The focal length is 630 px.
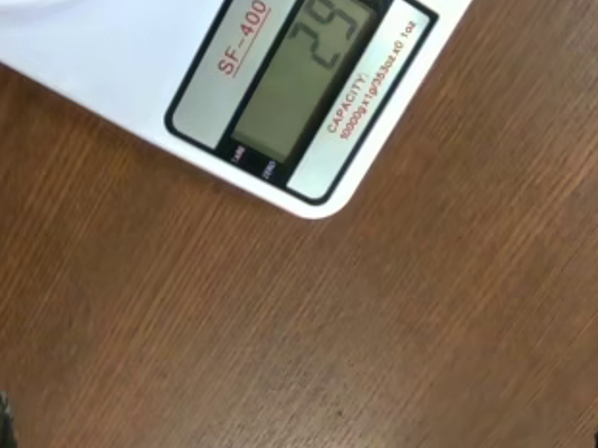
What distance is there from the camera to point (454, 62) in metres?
0.20

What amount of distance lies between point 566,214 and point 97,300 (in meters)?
0.17

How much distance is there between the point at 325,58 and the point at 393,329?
102 mm

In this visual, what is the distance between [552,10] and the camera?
19.6cm

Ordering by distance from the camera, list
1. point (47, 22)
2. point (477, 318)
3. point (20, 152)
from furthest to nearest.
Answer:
point (477, 318), point (20, 152), point (47, 22)

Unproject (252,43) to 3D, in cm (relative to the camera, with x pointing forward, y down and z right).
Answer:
(17.7, -5.1, -1.3)

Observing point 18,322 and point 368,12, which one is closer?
point 368,12

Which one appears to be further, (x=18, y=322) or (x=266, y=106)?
(x=18, y=322)

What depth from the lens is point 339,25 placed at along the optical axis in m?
0.18

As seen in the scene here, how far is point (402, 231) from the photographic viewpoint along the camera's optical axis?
21.7cm

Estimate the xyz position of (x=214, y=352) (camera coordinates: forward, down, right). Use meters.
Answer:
(0.229, 0.047, -0.031)

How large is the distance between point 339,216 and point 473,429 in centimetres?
10.3

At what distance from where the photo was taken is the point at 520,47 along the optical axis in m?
0.20

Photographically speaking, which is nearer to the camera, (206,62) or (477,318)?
(206,62)

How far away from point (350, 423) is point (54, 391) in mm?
111

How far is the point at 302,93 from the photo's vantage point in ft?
0.60

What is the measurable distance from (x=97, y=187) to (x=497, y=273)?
0.467 feet

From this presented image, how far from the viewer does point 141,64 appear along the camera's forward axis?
0.575ft

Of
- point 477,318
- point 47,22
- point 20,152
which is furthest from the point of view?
point 477,318

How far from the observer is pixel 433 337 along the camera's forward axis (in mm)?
230

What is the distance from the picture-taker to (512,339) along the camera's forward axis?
0.758ft

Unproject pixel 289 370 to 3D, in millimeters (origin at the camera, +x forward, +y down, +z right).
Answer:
(232, 54, -3)

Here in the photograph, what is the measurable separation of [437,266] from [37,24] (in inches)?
5.83
